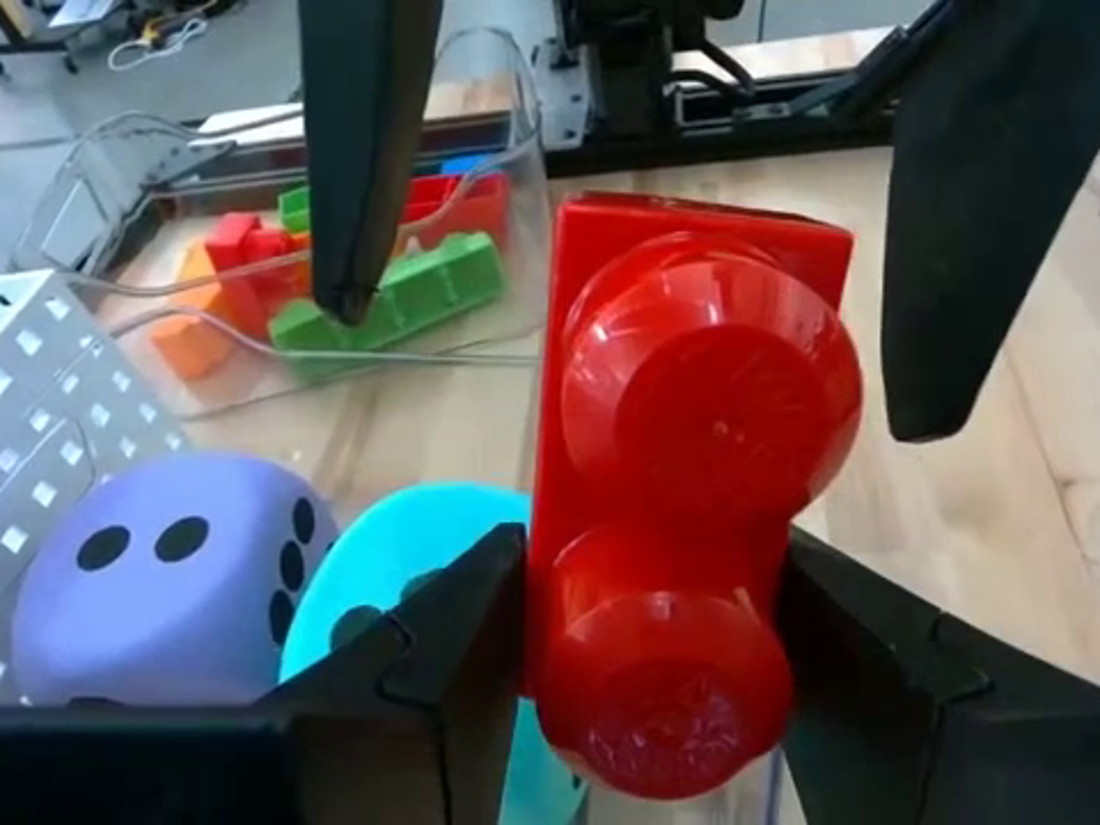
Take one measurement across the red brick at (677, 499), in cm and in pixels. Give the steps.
Actual span ≈ 2.9 cm
Endpoints: (535, 489), (802, 509)
Span in the image = √((802 - 535)² + (509 - 489)²) = 268 px
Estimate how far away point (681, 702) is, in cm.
7.4
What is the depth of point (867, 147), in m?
0.465
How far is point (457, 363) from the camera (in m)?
0.394
